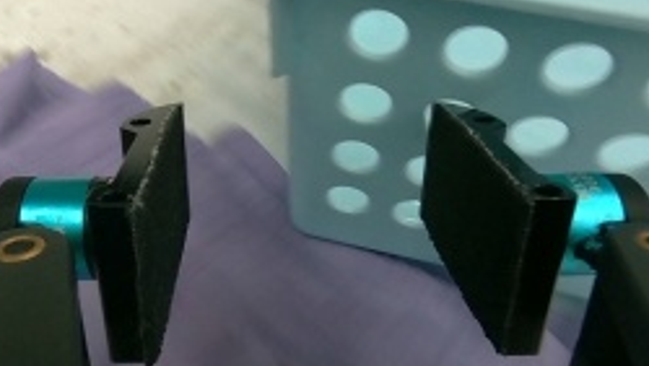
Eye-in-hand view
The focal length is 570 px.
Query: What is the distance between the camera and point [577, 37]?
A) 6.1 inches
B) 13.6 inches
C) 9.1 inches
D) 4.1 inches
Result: D
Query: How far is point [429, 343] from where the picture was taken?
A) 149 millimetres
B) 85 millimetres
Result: A
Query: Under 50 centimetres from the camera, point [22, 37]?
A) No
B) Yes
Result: B
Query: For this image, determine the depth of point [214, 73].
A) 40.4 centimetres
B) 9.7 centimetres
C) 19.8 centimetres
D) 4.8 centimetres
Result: C
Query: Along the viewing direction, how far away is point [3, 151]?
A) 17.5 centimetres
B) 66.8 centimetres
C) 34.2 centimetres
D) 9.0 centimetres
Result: A
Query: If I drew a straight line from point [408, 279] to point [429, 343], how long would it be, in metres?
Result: 0.018 metres
